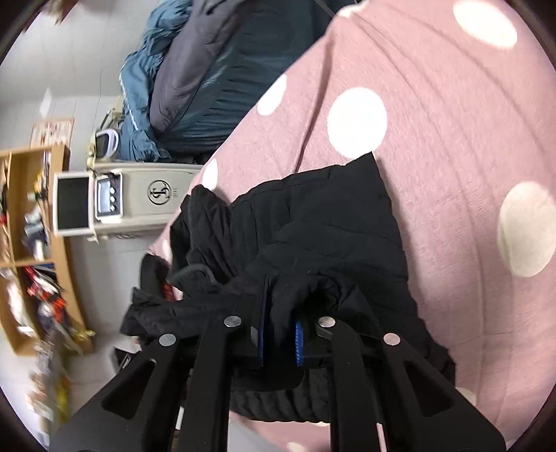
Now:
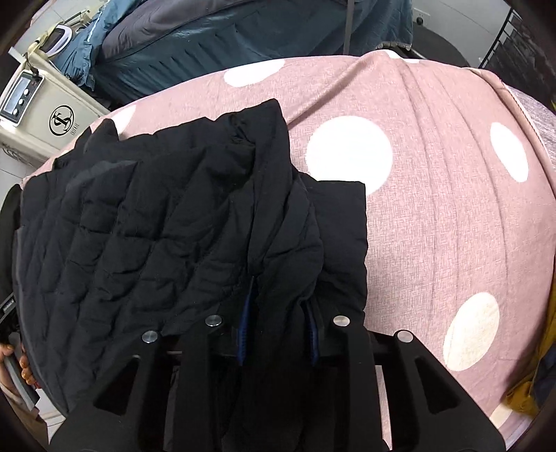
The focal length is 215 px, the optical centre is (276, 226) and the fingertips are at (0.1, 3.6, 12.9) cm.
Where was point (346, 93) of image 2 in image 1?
[333, 75]
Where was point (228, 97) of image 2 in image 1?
[268, 125]
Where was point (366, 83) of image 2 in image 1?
[340, 56]
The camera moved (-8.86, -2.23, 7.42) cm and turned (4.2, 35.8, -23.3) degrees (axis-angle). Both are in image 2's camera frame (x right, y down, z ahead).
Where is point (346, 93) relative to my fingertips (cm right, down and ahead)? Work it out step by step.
Match in image 1: (333, 75)
Lens distortion: too large to triangulate
Estimated depth ≈ 20.6 cm
Right of the camera ≈ 8.3 cm
Down from the camera ≈ -15.6 cm
Offset = (right, down, depth) - fingertips = (8.3, -15.6, 20.6) - (0.1, 3.6, 12.9) = (8.2, -19.2, 7.7) cm
Between the fingers? no
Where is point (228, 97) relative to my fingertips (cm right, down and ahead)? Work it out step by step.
Match in image 1: (268, 125)
Lens distortion: too large to triangulate
Estimated depth ≈ 23.0 cm
Right of the camera ≈ -6.0 cm
Down from the camera ≈ -16.2 cm
Offset = (right, down, depth) - fingertips = (-6.0, -16.2, 23.0) - (0.1, 3.6, 12.9) = (-6.1, -19.8, 10.1) cm
Between the fingers? no
